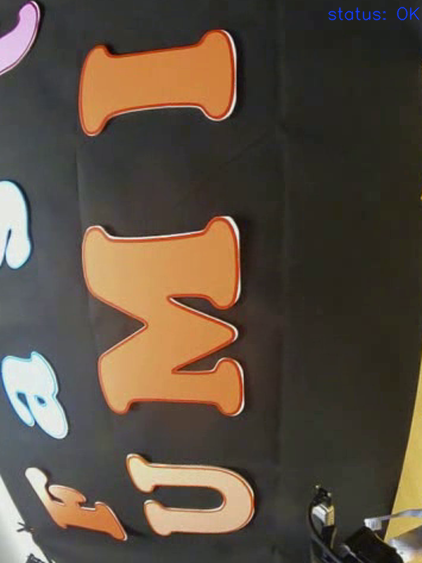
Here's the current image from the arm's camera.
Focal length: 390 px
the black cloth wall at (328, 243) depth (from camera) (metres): 0.546
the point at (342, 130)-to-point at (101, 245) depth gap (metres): 0.100
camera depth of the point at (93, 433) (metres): 0.739
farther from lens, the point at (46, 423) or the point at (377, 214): point at (46, 423)
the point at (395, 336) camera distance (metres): 0.575
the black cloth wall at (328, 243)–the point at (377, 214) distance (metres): 0.099
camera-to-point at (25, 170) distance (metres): 0.573
